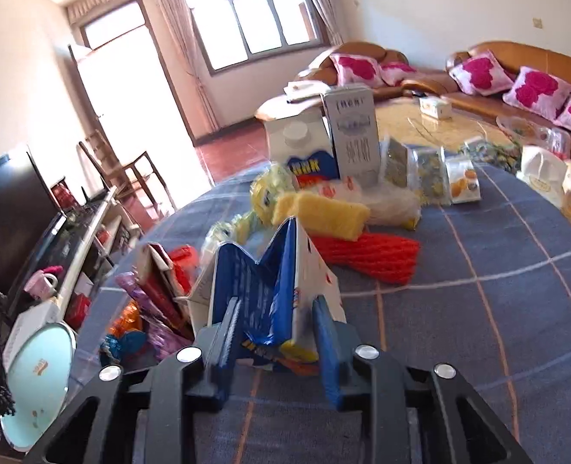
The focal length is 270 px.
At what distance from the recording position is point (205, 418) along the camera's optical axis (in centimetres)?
15.0

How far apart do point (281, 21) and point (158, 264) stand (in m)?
4.148

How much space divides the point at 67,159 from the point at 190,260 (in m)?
2.107

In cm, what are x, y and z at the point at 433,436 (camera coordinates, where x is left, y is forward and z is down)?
(-4.0, 4.6, 5.4)

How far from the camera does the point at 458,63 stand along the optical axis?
1651 mm

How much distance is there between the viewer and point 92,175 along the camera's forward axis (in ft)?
6.216

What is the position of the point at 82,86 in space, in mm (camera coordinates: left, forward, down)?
(2059, 1826, -1525)

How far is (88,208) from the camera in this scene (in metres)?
1.229

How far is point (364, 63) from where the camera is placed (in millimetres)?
2165

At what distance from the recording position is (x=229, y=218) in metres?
0.349

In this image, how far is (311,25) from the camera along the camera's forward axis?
10.213 ft

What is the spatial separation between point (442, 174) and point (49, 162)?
2074 mm

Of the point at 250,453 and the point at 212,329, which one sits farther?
the point at 250,453

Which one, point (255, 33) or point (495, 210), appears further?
point (255, 33)

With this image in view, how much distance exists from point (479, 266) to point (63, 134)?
249.9 centimetres

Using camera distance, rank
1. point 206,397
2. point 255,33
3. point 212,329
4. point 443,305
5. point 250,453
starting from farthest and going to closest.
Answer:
point 255,33
point 443,305
point 250,453
point 212,329
point 206,397

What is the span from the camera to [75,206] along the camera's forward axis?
1.286 metres
